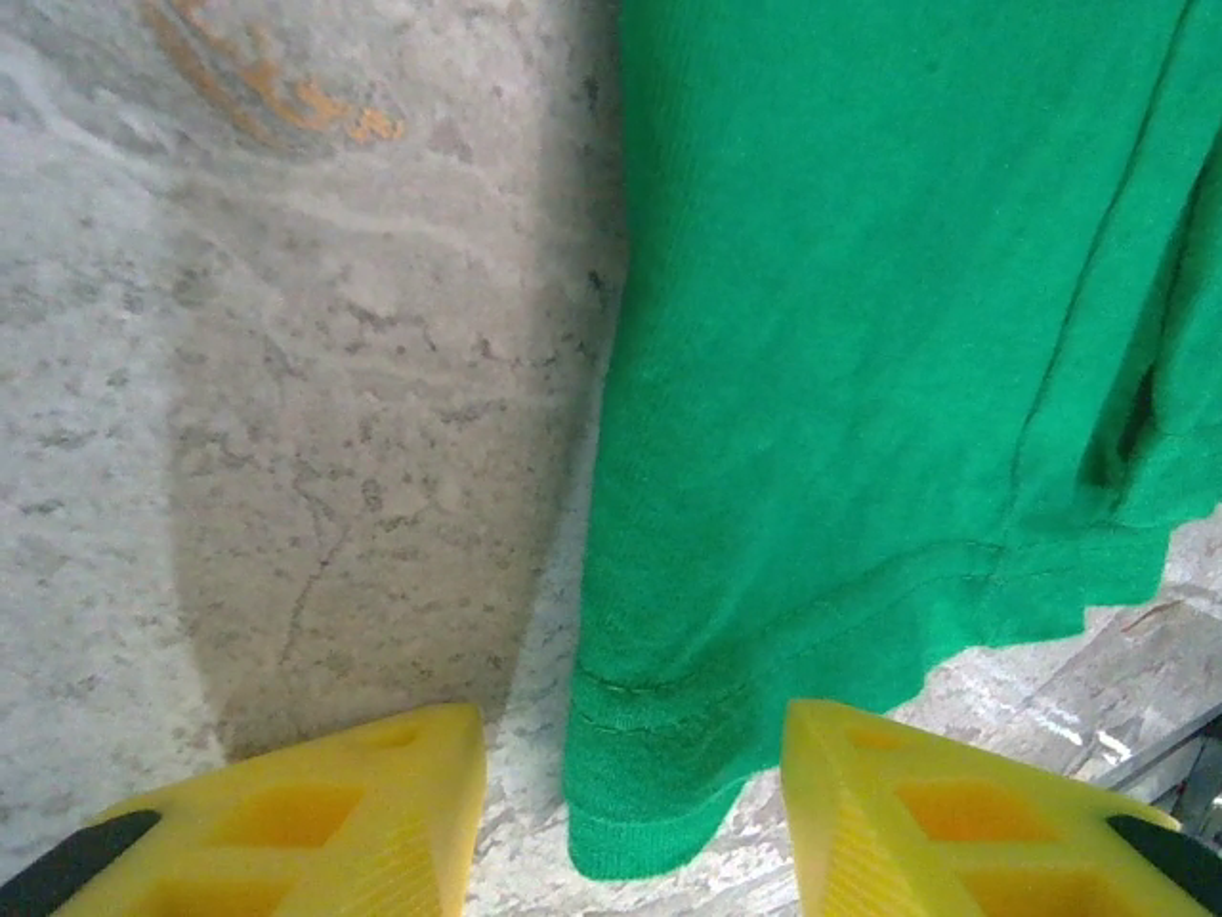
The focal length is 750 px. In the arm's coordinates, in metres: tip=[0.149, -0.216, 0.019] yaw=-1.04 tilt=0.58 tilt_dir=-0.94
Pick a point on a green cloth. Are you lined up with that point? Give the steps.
Green cloth: pixel (913, 402)
Spot straight below the gripper: (628, 739)
Error right in the picture ≈ 0.050 m
Error up in the picture ≈ 0.034 m
Picture right, in the arm's axes = (cos(yaw), sin(yaw)) = (cos(-1.04), sin(-1.04)) = (0.506, -0.862)
Picture up, in the arm's axes = (-sin(yaw), cos(yaw)) = (0.862, 0.506)
Move = error right × picture right + error up × picture up = 0.050 × (0.506, -0.862) + 0.034 × (0.862, 0.506) = (0.055, -0.026) m
New position = tip + move = (0.149, -0.216) + (0.055, -0.026) = (0.204, -0.242) m
Distance to move = √(0.055² + (-0.026)²) = 0.061 m
Lined up (within 0.02 m)? 0.061 ≥ 0.02, so no
